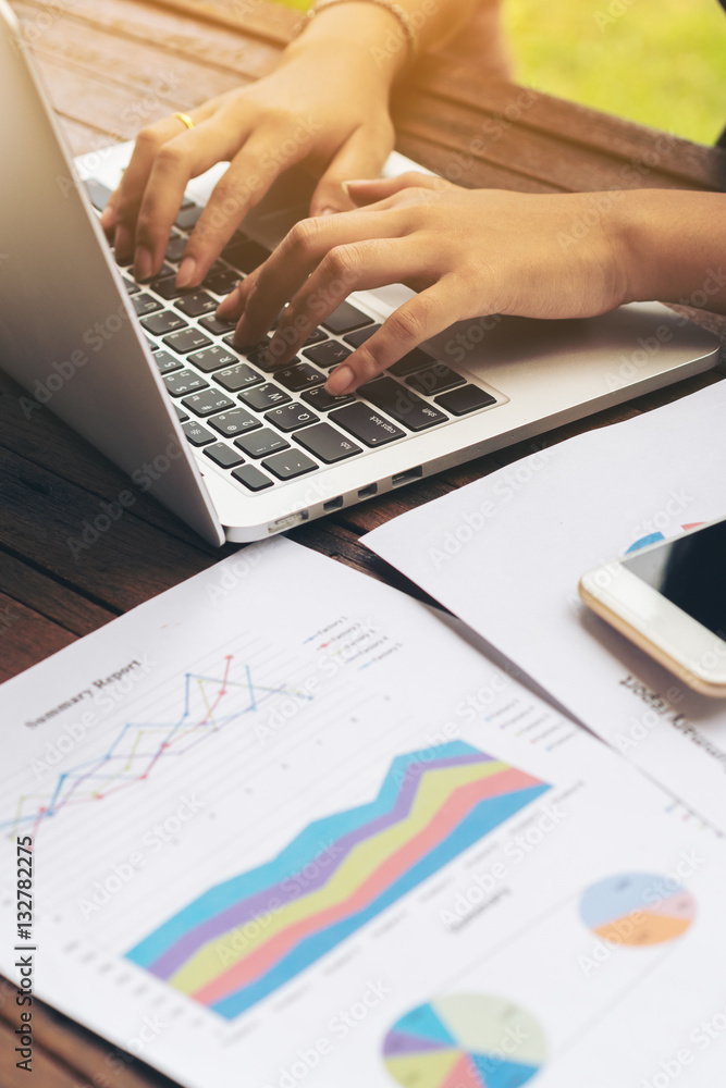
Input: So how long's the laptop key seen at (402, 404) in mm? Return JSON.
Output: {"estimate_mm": 41}
